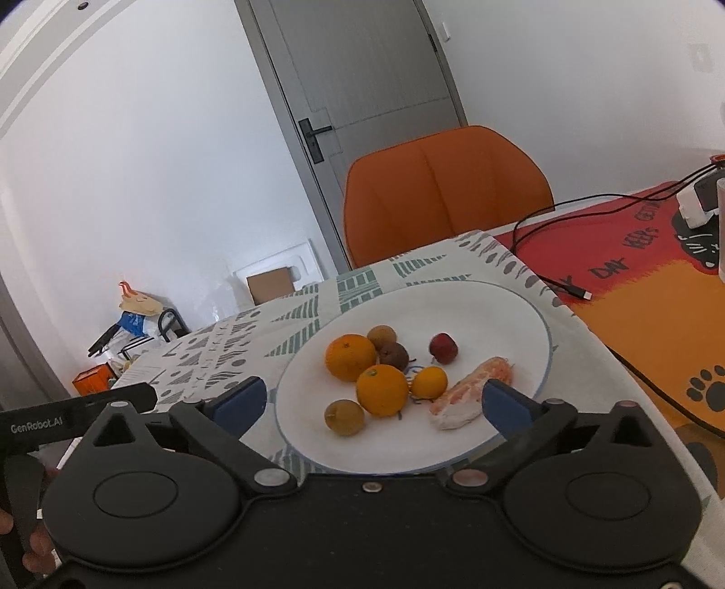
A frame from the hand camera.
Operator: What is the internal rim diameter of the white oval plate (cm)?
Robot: 19.2 cm.
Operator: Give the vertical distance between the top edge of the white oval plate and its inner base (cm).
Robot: 3.3 cm.
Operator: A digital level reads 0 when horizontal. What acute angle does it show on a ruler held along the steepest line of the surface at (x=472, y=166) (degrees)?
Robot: 68 deg.
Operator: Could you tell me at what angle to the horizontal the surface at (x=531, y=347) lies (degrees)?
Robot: 42 deg.
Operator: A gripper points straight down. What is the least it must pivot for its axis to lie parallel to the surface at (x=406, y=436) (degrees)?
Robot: 85 deg.
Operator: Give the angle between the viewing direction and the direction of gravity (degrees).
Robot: 65 deg.
